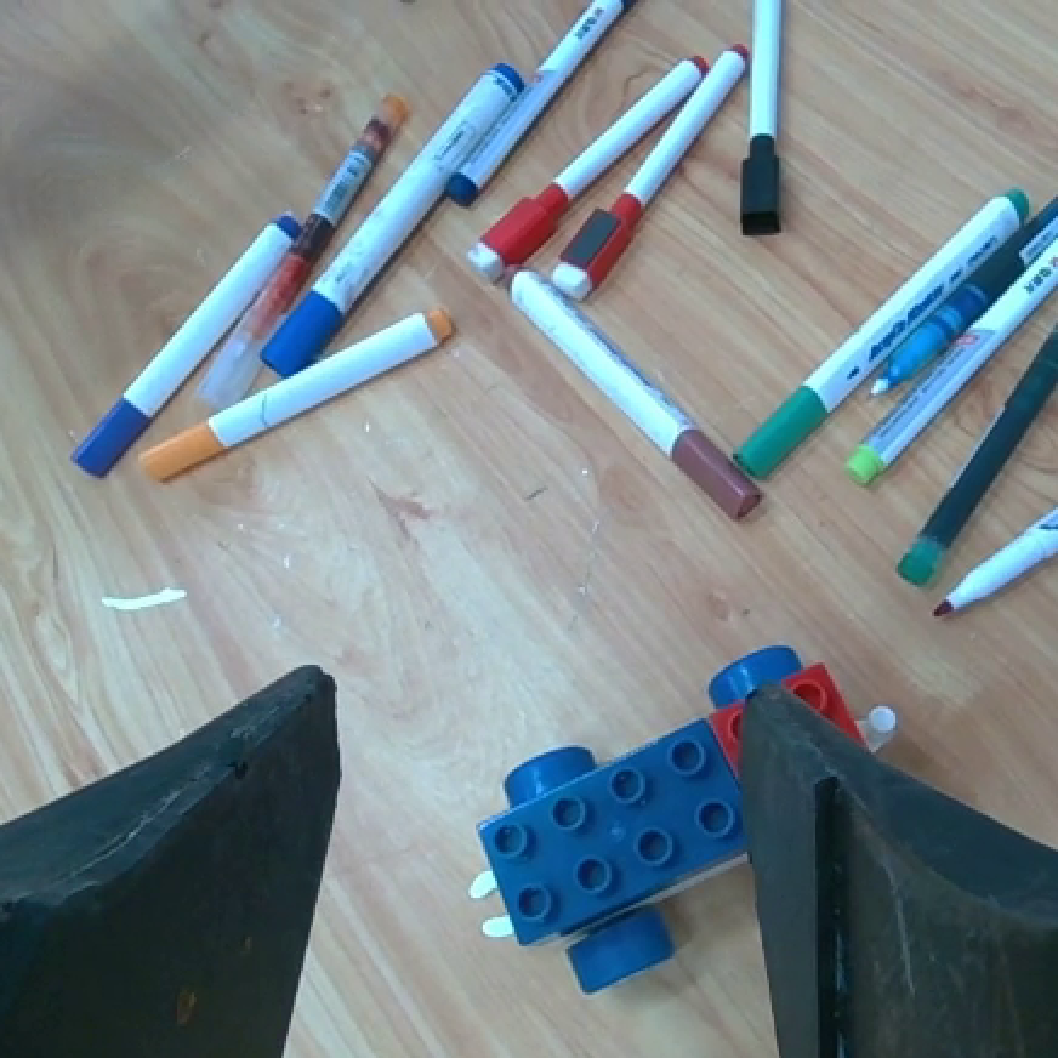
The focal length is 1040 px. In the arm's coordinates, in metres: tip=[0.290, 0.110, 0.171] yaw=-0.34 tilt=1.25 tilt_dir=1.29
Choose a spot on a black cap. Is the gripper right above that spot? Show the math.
Black cap: at (763, 168)
Spot straight below the gripper: (648, 811)
Error right in the image ≈ 0.040 m
Error up in the image ≈ 0.214 m
Image right, in the arm's axes = (cos(yaw), sin(yaw)) = (cos(-0.34), sin(-0.34)) = (0.943, -0.333)
Image up, in the arm's axes = (-sin(yaw), cos(yaw)) = (0.333, 0.943)
Move = error right × image right + error up × image up = 0.040 × (0.943, -0.333) + 0.214 × (0.333, 0.943) = (0.109, 0.188) m
Target = tip + move = (0.290, 0.110) + (0.109, 0.188) = (0.399, 0.298) m
Length of the move = √(0.109² + 0.188²) = 0.217 m
Lined up (within 0.02 m)? 0.217 ≥ 0.02, so no
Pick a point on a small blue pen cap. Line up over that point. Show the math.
Small blue pen cap: at (304, 333)
Spot straight below the gripper: (648, 811)
Error right in the image ≈ -0.123 m
Error up in the image ≈ 0.176 m
Image right, in the arm's axes = (cos(yaw), sin(yaw)) = (cos(-0.34), sin(-0.34)) = (0.943, -0.333)
Image up, in the arm's axes = (-sin(yaw), cos(yaw)) = (0.333, 0.943)
Move = error right × image right + error up × image up = -0.123 × (0.943, -0.333) + 0.176 × (0.333, 0.943) = (-0.057, 0.207) m
Target = tip + move = (0.290, 0.110) + (-0.057, 0.207) = (0.233, 0.317) m
Length of the move = √((-0.057)² + 0.207²) = 0.215 m
Lined up before moving (within 0.02 m)? 0.215 ≥ 0.02, so no
